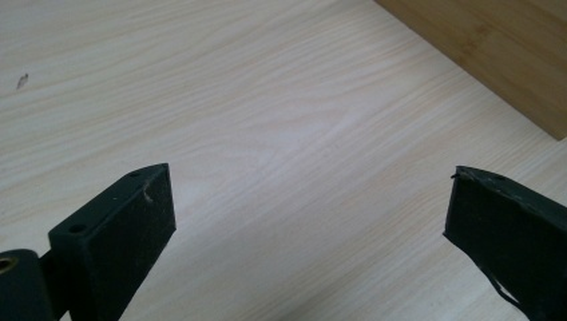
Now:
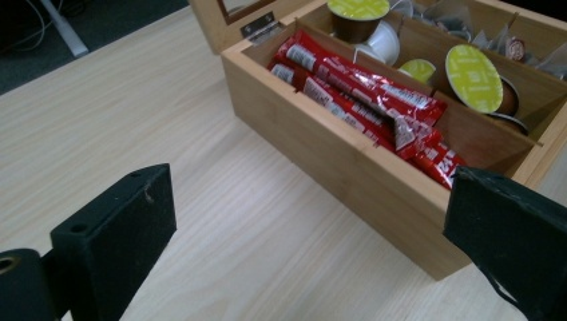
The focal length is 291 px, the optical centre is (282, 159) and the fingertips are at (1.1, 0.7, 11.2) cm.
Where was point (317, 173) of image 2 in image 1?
[441, 32]
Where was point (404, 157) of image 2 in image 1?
out of view
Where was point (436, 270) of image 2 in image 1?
[561, 130]
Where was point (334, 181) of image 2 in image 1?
[465, 33]
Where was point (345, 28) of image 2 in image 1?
out of view
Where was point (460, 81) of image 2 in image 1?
out of view
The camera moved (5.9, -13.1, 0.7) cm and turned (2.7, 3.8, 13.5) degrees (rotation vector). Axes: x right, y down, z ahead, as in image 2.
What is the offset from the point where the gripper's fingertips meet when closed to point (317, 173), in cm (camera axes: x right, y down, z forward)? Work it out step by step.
In image 1: (441, 32)
Lens distortion: small
Without the rotation = (441, 32) rotated by (-2.7, -3.8, -13.5) degrees = (384, 22)
Disparity in y = 22 - 173 = -151 px
Pixels from centre = 22 - 159 = -137 px
Depth = (focal length × move down - pixels from centre × move ahead) / disparity = (291 × (-13.1) - (-137) × 0.7) / (-151) = (-3812.1 - (-95.9)) / (-151) = -3716.2 / (-151) = 24.6 cm
Right of the camera = (x - centre x) × depth / focal length = (317 - 282) × 24.6 / 291 = 3.0 cm
Down from the camera = (y - centre y) × depth / focal length = (173 - 159) × 24.6 / 291 = 1.2 cm
From the fingertips = (right, down, depth) - fingertips = (3.0, 1.2, 24.6) - (1.1, 0.7, 11.2) = (1.9, 0.5, 13.4) cm
If I closed now, would that point be between the fingertips? no
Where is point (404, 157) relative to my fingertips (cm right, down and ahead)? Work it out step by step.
In image 1: out of view, so can't triangulate
Estimated depth ≈ 18.1 cm
Right of the camera = (x - centre x) × depth / focal length = (404 - 282) × 18.1 / 291 = 7.6 cm
Down from the camera = (y - centre y) × depth / focal length = (157 - 159) × 18.1 / 291 = -0.1 cm
From the fingertips = (right, down, depth) - fingertips = (7.6, -0.1, 18.1) - (1.1, 0.7, 11.2) = (6.5, -0.8, 6.9) cm
If I closed now, would that point be between the fingertips? no
